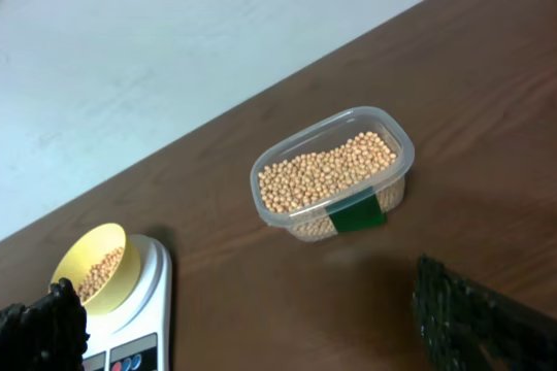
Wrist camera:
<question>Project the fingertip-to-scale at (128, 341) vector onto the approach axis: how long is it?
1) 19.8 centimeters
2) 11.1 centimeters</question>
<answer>1</answer>
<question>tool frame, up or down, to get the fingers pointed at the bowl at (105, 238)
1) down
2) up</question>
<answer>1</answer>
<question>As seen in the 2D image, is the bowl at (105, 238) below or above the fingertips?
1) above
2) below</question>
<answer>1</answer>
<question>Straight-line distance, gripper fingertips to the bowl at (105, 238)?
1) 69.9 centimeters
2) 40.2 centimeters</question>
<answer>2</answer>
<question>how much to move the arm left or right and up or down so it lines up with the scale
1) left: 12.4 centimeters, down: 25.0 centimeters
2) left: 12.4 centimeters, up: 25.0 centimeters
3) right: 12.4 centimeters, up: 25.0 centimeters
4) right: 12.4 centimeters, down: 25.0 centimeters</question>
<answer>1</answer>
